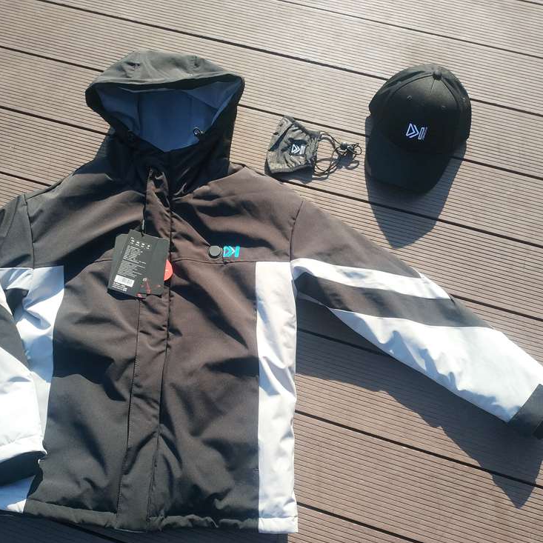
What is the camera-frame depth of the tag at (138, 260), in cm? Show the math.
Edges: (144, 233), (132, 297)
Real size across the view ≈ 11.5 cm
Size in pixels = √((144 - 132)² + (297 - 233)²) = 65 px
Focal length ≈ 700 px
Distance from the camera = focal length × real size / size in pixels = 700 × 11.5 / 65 = 123.8 cm
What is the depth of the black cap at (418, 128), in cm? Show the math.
Edges: (418, 65), (418, 194)
Real size across the view ≈ 24.6 cm
Size in pixels = 194 - 65 = 129 px
Distance from the camera = focal length × real size / size in pixels = 700 × 24.6 / 129 = 133.5 cm
